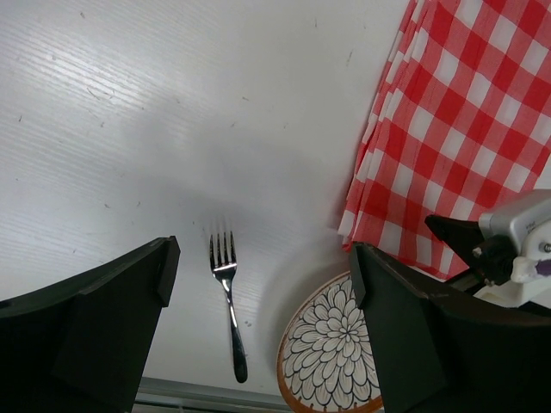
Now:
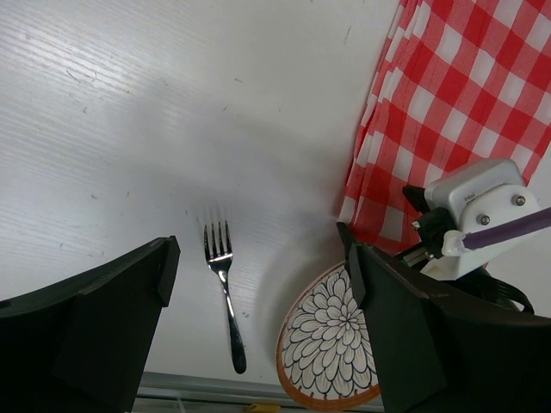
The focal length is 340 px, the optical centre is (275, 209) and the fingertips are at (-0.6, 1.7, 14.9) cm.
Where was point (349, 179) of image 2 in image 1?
[349, 194]
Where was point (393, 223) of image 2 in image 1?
[391, 237]
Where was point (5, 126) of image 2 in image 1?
[29, 138]
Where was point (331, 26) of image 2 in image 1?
[335, 49]
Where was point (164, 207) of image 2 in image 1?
[173, 217]
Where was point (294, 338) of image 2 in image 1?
[295, 348]
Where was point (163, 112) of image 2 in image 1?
[174, 127]
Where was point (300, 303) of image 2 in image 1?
[301, 313]
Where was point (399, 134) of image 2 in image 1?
[399, 152]
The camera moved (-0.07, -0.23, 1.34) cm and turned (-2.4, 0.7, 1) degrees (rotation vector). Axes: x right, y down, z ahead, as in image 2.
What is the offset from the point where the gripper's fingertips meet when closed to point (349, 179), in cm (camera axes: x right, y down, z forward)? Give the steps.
Match in image 1: (349, 194)
Lens distortion: small
With the camera's turn undone = (349, 194) rotated by (2.4, -0.7, -1) degrees = (344, 178)
Disparity in x = 344 - 349 = -5 px, too small to triangulate
Estimated depth ≈ 33.1 cm
Right of the camera = (x - centre x) × depth / focal length = (349 - 275) × 33.1 / 340 = 7.2 cm
Down from the camera = (y - centre y) × depth / focal length = (179 - 209) × 33.1 / 340 = -2.9 cm
From the fingertips = (right, down, depth) - fingertips = (7.2, -2.9, 33.1) - (-0.6, 1.7, 14.9) = (7.8, -4.6, 18.2) cm
Would the fingertips close on that exact spot? no
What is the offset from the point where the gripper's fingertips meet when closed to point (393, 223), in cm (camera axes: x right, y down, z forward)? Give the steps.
Match in image 1: (391, 237)
Lens distortion: small
With the camera's turn undone = (391, 237) rotated by (2.4, -0.7, -1) degrees = (386, 221)
Disparity in x = 386 - 393 = -7 px, too small to triangulate
Estimated depth ≈ 34.0 cm
Right of the camera = (x - centre x) × depth / focal length = (393 - 275) × 34.0 / 340 = 11.8 cm
Down from the camera = (y - centre y) × depth / focal length = (223 - 209) × 34.0 / 340 = 1.4 cm
From the fingertips = (right, down, depth) - fingertips = (11.8, 1.4, 34.0) - (-0.6, 1.7, 14.9) = (12.4, -0.3, 19.1) cm
Would the fingertips close on that exact spot? no
